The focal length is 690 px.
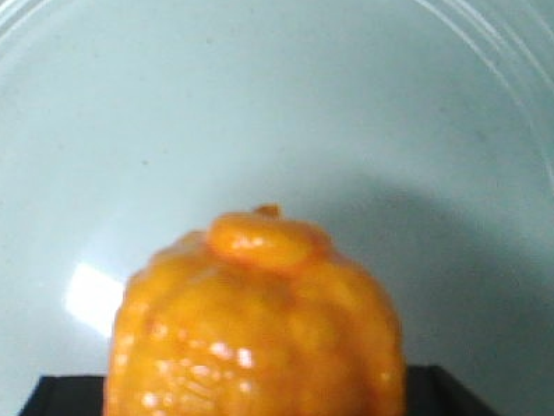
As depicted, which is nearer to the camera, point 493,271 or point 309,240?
point 309,240

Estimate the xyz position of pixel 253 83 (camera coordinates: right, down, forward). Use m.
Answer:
(-0.006, -0.028, 0.158)

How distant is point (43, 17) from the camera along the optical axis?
0.17 meters

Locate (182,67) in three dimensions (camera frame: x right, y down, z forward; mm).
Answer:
(-22, -33, 161)

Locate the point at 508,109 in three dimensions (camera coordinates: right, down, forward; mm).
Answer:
(48, -20, 150)

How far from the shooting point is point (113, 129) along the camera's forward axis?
163mm

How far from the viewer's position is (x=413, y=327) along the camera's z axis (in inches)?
5.99

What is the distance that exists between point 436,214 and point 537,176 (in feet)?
0.07

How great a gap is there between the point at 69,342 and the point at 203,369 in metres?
0.09

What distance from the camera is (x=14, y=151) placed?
167mm

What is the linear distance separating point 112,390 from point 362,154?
0.281 feet

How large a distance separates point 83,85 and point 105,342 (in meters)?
0.06

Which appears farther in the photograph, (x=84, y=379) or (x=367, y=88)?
(x=367, y=88)

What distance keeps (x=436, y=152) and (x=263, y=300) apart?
0.257ft

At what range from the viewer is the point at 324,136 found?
0.513 feet

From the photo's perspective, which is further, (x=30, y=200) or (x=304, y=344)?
(x=30, y=200)

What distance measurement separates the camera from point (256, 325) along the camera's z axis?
0.09m

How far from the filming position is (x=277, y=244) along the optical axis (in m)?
0.09

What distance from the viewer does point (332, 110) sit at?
156 mm

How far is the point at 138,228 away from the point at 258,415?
0.09 m

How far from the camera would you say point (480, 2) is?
0.15 meters
